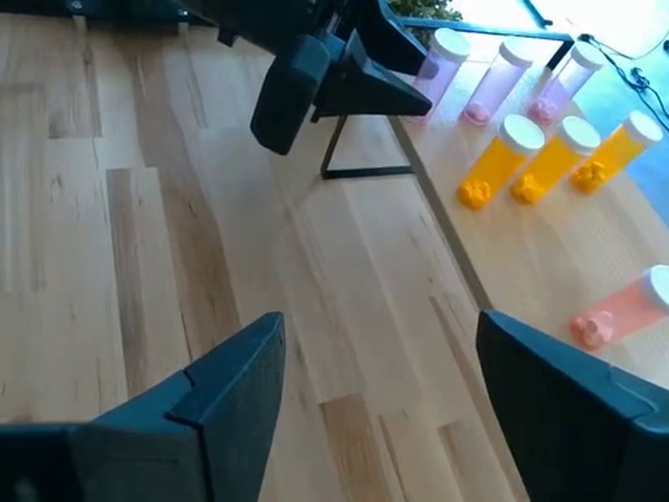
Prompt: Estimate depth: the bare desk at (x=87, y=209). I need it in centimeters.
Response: 38.8 cm

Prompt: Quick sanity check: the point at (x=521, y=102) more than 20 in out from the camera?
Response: No

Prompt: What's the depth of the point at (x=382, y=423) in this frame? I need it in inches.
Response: 14.2 in

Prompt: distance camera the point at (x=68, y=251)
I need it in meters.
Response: 0.365 m

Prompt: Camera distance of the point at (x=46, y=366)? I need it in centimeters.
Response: 31.8 cm

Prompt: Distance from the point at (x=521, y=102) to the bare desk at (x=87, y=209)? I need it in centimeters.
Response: 38.3 cm

